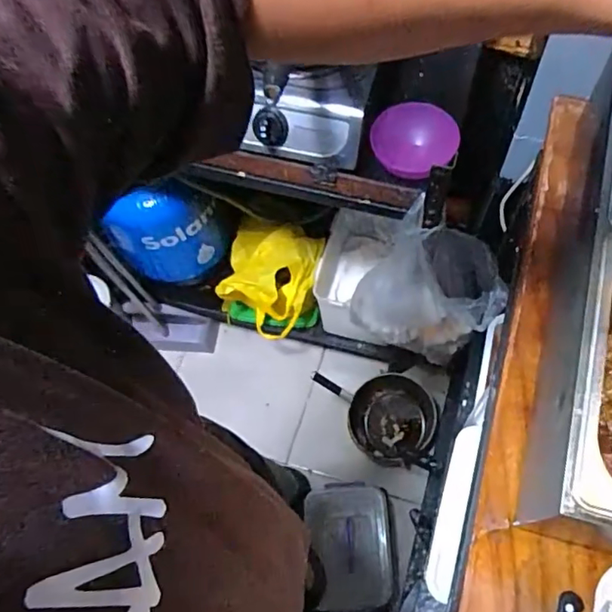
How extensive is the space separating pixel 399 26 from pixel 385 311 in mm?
824

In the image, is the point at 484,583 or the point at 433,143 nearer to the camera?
the point at 484,583

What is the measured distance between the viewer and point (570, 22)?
10.15 inches

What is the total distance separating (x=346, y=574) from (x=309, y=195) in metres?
0.892

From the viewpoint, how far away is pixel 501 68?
3.632 feet

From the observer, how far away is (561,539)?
0.517 meters

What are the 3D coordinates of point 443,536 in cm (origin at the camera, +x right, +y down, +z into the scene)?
(20.5, 34.3, 76.5)

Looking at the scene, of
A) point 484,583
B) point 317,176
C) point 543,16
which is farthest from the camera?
point 317,176

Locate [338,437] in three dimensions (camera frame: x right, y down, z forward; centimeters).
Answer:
(9.5, 37.1, 149.5)

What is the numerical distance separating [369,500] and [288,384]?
1.520 ft

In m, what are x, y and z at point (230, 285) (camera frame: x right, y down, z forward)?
(-0.175, -0.045, 1.327)

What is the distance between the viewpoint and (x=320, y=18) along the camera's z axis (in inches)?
10.96

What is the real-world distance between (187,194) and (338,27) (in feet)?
3.567

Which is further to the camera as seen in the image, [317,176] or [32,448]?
[317,176]

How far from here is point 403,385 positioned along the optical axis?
150.4 centimetres

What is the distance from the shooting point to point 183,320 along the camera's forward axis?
64.59 inches

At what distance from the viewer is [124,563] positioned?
274mm

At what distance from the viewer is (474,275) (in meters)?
0.981

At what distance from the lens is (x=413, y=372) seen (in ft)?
5.258

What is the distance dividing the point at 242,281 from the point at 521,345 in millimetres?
805

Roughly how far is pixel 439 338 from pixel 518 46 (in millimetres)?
582

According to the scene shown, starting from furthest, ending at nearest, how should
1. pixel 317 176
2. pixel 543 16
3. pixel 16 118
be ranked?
pixel 317 176
pixel 543 16
pixel 16 118

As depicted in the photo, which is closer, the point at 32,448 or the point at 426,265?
the point at 32,448
